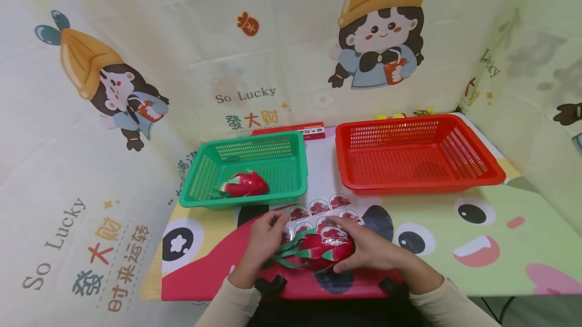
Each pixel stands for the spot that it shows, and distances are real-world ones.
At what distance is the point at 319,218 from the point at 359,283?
182mm

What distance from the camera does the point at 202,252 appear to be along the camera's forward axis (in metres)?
0.556

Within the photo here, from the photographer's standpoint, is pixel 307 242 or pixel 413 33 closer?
pixel 307 242

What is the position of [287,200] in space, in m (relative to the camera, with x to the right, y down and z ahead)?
(-0.013, 0.117, 0.602)

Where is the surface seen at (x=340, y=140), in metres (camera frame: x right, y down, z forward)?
(0.140, -0.073, 0.608)

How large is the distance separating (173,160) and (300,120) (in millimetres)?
548

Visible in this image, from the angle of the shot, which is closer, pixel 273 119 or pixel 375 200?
pixel 375 200

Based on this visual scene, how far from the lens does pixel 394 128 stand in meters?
0.654

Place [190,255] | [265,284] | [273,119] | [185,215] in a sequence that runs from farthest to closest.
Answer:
[273,119] → [185,215] → [190,255] → [265,284]

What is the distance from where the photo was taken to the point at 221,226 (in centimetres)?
59.9

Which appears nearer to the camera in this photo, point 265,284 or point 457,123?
point 265,284

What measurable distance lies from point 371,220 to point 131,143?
2.374 feet

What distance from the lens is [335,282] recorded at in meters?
0.463

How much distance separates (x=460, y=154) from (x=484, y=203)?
0.148 meters

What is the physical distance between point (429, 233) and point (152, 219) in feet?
2.699

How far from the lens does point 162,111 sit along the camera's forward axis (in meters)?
0.763

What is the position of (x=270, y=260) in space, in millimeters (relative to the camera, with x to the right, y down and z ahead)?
(-49, 257, 498)

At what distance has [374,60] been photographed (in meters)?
0.634

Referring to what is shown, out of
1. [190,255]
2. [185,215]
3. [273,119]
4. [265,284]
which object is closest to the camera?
[265,284]

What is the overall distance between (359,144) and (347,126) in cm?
10.0

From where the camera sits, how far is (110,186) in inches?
23.38

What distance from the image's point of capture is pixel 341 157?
561 millimetres

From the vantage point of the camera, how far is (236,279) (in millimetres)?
389
